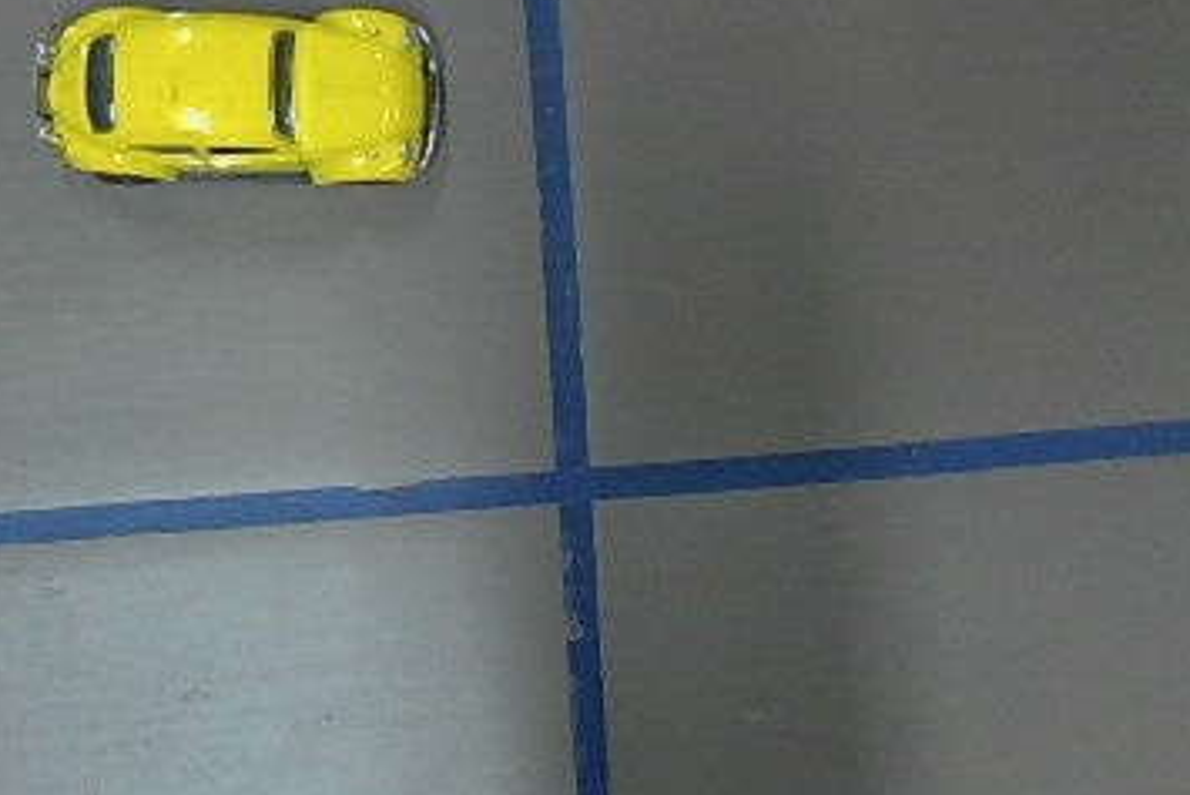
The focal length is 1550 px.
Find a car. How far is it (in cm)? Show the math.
Pixel: (155, 95)
Edge pixels: (38, 95), (440, 95)
Apparent size = 440 - 38 = 402 px
True size ≈ 11.5 cm
Distance = focal length · true size / apparent size = 1550 · 11.5 / 402 = 44.3 cm
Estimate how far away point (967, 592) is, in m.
0.469
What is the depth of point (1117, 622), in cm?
47.0
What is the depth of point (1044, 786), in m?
0.475
